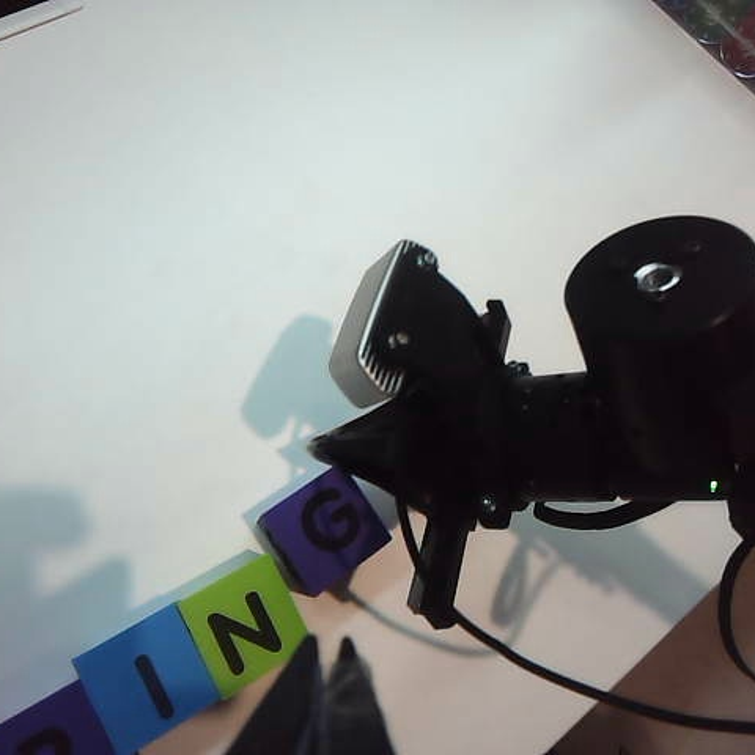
**Moving the center of a region of interest from the blue block located at (x=147, y=680) over to the purple block located at (x=324, y=527), is the horizontal move to the right or left?**
right

**Suppose you stand behind the camera facing the same way. Which shoulder, left or right, is the blue block located at (x=147, y=680) farther from?**
right

